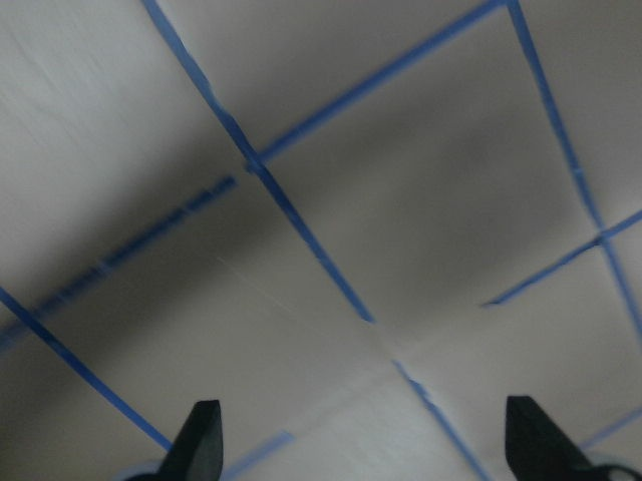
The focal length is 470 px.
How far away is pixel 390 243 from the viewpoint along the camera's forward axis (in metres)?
0.424

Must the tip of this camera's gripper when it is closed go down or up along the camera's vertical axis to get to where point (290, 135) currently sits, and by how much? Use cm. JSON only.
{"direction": "up", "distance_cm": 14.5}

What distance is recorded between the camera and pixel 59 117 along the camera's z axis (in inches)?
14.02

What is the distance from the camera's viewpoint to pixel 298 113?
37.8 cm

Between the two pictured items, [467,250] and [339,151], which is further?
[467,250]

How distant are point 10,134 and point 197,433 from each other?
13.27 inches

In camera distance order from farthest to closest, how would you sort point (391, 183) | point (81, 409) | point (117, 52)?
point (81, 409) → point (391, 183) → point (117, 52)

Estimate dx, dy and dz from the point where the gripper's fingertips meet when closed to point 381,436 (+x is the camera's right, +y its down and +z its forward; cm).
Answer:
(4.8, 14.7, 32.9)

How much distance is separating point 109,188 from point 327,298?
0.684 ft

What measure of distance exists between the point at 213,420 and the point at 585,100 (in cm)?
41.6

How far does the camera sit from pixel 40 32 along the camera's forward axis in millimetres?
336

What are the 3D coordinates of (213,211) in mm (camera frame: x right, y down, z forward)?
(-94, -26, 394)

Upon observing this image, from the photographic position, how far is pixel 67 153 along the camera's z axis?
1.197 feet

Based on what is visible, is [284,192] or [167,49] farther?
[284,192]

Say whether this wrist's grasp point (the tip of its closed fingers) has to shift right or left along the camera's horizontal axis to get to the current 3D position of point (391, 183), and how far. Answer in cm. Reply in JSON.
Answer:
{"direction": "right", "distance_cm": 4.7}

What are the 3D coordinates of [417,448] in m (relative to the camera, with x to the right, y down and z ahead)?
(0.101, 0.222, 0.501)

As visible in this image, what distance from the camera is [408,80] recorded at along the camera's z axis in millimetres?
382

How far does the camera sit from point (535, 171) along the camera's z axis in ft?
1.382

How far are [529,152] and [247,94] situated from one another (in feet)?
0.823

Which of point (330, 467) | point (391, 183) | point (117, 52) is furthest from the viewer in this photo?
point (330, 467)

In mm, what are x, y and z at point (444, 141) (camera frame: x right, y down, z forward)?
(104, -87, 402)

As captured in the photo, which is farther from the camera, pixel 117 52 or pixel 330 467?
pixel 330 467

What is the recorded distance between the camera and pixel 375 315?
17.51 inches

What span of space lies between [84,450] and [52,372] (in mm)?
90

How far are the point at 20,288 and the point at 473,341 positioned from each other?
0.419m

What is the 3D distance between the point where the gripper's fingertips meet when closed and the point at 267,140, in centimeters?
26.9

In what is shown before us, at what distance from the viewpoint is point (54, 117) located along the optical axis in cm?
35.6
